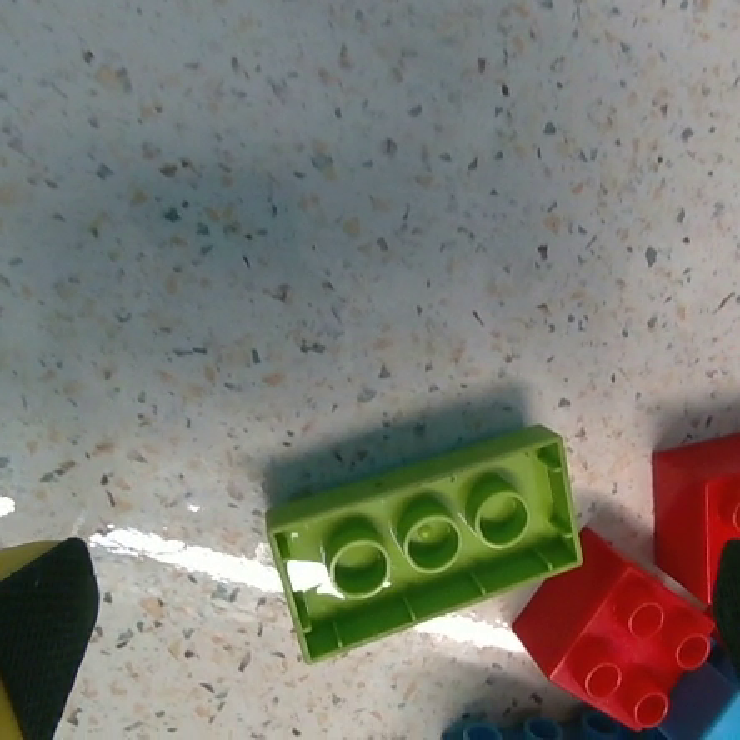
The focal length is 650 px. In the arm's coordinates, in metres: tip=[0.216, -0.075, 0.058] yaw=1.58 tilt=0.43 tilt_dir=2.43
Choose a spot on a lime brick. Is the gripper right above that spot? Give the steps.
Lime brick: at (429, 542)
Where the gripper would land: (340, 462)
Error right in the image ≈ 0.017 m
Error up in the image ≈ -0.016 m
Image right, in the arm's axes = (cos(yaw), sin(yaw)) = (cos(1.58), sin(1.58)) = (-0.009, 1.000)
Image up, in the arm's axes = (-sin(yaw), cos(yaw)) = (-1.000, -0.009)
Move = error right × image right + error up × image up = 0.017 × (-0.009, 1.000) + (-0.016) × (-1.000, -0.009) = (0.016, 0.017) m
New position = tip + move = (0.216, -0.075) + (0.016, 0.017) = (0.232, -0.058) m
Distance to move = √(0.016² + 0.017²) = 0.023 m
Lined up (within 0.02 m)? 0.023 ≥ 0.02, so no
